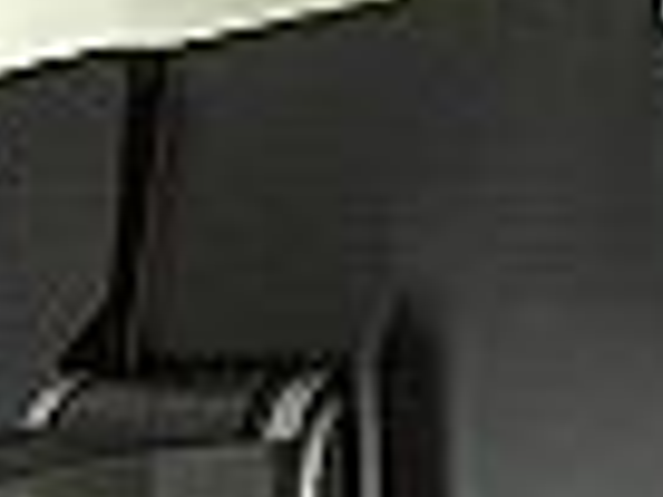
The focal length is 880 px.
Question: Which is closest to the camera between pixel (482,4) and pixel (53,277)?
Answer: Pixel (482,4) is closer to the camera.

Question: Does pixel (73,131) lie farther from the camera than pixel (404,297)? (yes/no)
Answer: Yes.

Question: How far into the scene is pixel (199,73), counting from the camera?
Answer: Its depth is about 0.637 meters.

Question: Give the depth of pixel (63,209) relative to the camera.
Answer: The depth is 0.607 meters.

